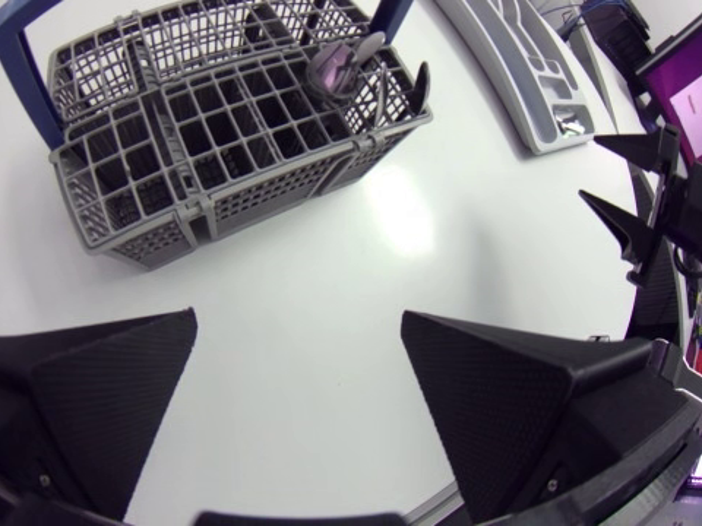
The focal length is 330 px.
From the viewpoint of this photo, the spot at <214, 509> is 220 mm away.
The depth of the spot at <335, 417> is 271 mm.
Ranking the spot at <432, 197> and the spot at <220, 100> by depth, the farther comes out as the spot at <432, 197>.
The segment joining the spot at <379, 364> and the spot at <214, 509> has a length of 206 mm.
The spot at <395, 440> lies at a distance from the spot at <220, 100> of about 316 mm.
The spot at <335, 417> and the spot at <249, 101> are 254 mm apart.
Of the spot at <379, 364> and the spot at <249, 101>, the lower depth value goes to the spot at <249, 101>.
